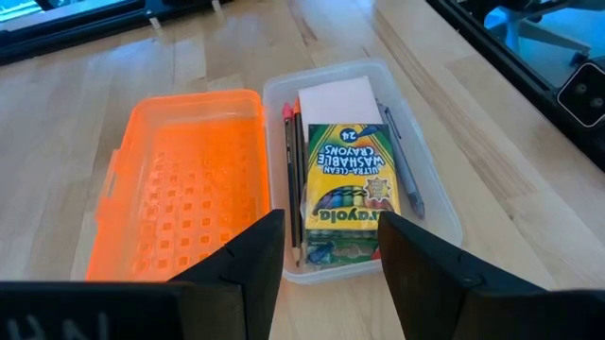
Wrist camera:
the yellow-green crayon box at (352, 189) range from camera (m) = 0.238
the surface at (173, 105) z distance from camera (m) = 0.335
the greyish pen at (402, 161) depth estimate (m) = 0.275
extra depth of the surface at (5, 114) over the surface at (98, 145) (m) = 0.066
the surface at (193, 255) camera distance (m) = 0.257
camera proximity the surface at (273, 284) vs the surface at (265, 121) = surface at (273, 284)
lens-to-surface at (507, 216) distance (m) = 0.244
